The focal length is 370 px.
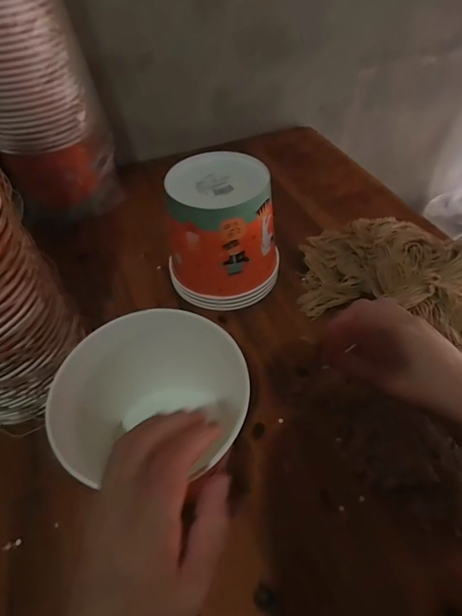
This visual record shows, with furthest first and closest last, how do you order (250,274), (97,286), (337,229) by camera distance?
(337,229), (97,286), (250,274)

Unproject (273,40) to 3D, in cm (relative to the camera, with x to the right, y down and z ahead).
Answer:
(8.3, -52.6, 72.3)

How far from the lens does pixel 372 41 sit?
770mm

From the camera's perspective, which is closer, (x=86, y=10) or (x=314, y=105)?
(x=86, y=10)

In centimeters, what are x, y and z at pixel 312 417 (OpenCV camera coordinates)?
(9.2, 12.5, 41.7)

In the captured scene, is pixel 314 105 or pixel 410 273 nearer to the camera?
pixel 410 273

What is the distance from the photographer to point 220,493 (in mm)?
222

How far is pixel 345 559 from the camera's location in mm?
333

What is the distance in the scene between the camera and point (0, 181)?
1.110 feet

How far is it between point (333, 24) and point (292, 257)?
50.5cm

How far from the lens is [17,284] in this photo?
34.4cm

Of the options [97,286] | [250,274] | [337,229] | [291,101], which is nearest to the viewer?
[250,274]

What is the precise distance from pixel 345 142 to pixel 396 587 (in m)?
0.965

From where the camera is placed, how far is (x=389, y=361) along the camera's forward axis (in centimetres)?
29.1

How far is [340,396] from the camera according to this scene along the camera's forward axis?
0.420 m

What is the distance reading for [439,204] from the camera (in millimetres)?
1144

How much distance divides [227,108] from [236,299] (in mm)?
496

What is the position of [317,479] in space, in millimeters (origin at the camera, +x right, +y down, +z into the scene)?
(90, 178, 383)

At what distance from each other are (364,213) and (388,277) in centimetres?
19.5

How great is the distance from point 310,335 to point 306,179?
368 mm

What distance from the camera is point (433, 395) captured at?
0.919 ft

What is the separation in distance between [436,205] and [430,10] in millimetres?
525

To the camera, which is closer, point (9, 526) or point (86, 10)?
point (9, 526)
